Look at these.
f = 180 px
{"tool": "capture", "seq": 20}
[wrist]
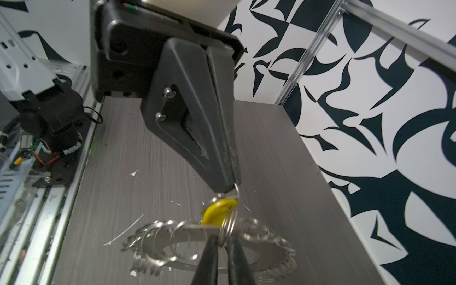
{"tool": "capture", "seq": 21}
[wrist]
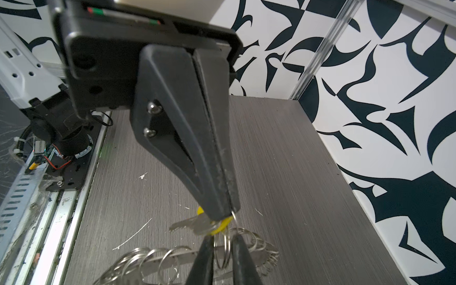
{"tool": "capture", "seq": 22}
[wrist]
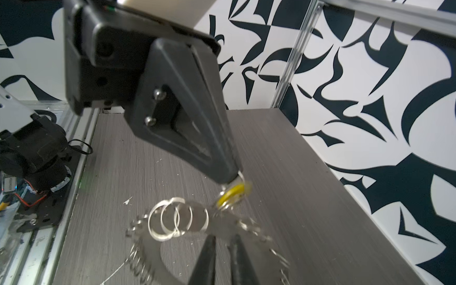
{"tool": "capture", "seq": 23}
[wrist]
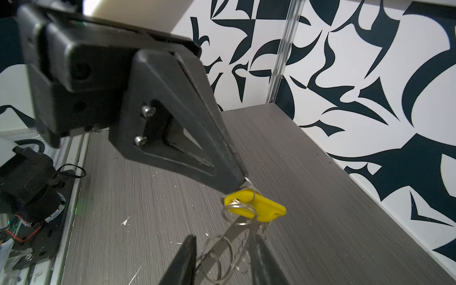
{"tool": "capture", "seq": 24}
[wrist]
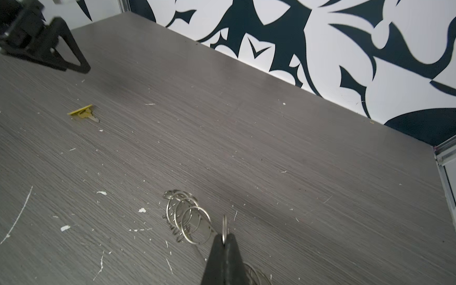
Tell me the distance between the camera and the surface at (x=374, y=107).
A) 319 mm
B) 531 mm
B)

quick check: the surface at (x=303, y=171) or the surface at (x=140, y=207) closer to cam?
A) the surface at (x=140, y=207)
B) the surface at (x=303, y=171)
A)

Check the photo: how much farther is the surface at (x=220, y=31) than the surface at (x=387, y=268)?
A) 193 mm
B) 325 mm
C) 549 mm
B)

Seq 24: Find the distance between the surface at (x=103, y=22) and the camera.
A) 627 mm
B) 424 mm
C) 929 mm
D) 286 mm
A)

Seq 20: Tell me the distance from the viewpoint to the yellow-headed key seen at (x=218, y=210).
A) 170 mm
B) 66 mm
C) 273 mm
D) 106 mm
D)

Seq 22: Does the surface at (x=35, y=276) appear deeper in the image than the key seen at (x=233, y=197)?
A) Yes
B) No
A)

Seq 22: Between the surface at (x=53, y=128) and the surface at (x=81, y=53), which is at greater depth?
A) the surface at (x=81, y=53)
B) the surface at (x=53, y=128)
B)

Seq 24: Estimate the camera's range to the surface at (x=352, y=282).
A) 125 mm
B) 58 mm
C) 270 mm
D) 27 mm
C)

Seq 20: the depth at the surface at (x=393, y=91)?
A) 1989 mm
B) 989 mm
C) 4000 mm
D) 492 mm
D)

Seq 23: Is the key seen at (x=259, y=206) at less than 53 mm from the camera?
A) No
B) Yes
A)

